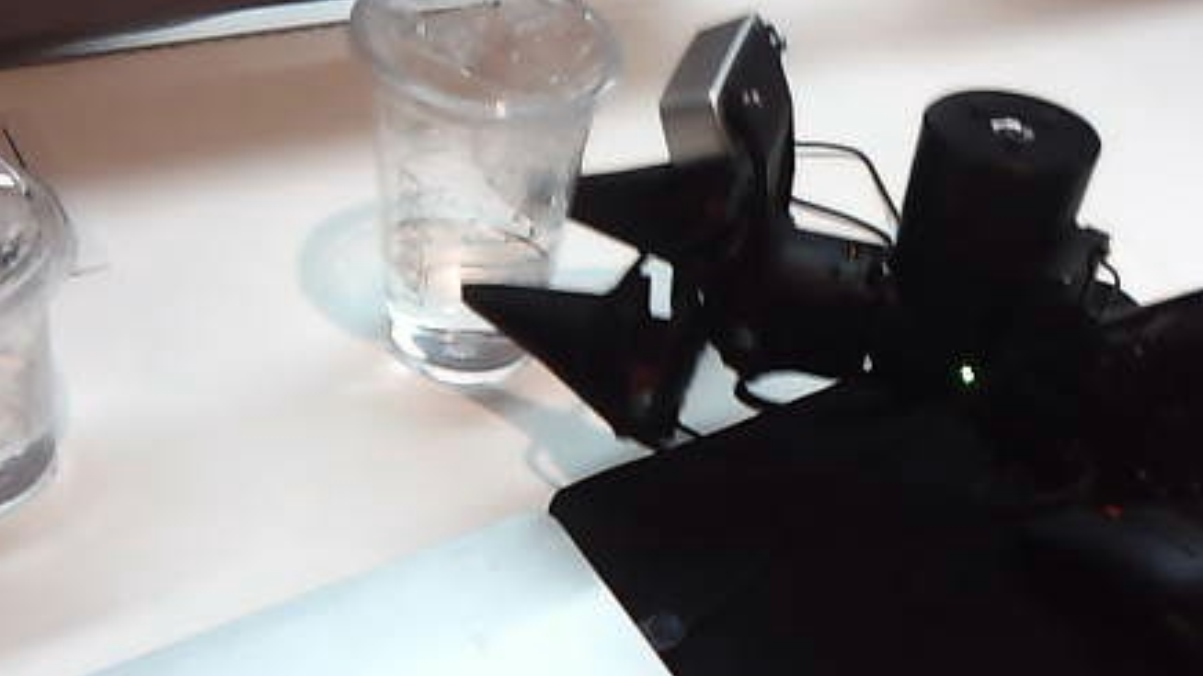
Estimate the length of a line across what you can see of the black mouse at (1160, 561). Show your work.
True size ≈ 6.1 cm
Opposite edges: (1118, 639), (1186, 516)
Size in the image = √((1186 − 1118)² + (639 − 516)²) = 141 px
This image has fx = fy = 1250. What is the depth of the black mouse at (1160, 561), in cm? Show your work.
Distance from the camera = focal length × true size / size in the image = 1250 × 6.1 / 141 = 54.1 cm
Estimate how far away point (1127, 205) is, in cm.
74.6
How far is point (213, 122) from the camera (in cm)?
62.0
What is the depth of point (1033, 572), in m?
0.526
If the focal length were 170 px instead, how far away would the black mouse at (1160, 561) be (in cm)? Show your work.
Distance from the camera = focal length × true size / size in the image = 170 × 6.1 / 141 = 7.4 cm
